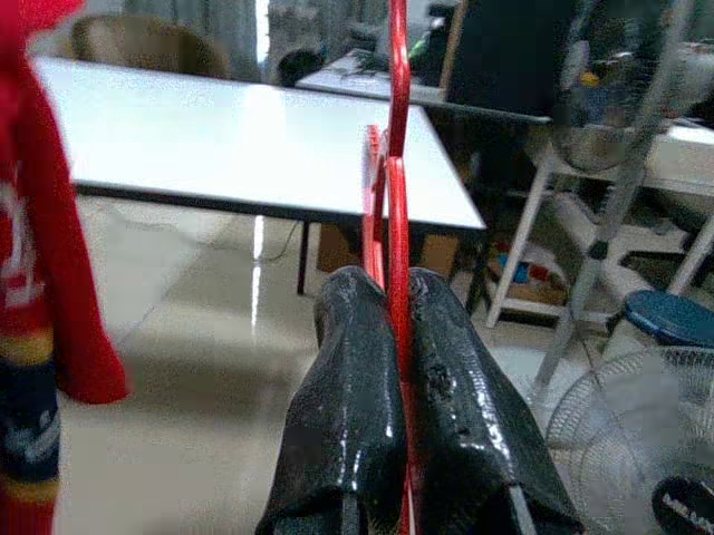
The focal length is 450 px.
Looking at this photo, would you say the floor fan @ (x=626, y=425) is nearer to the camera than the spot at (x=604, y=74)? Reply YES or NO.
YES
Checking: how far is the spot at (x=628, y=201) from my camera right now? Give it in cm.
Roughly 94.2 centimetres from the viewpoint.
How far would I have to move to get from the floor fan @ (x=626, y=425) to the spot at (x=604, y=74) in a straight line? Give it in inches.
approx 26.3 inches
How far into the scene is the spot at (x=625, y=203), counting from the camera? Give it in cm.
94.5 centimetres.
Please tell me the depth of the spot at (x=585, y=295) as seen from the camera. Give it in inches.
Around 41.1 inches.
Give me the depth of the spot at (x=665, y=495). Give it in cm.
Approximately 59.8 centimetres.
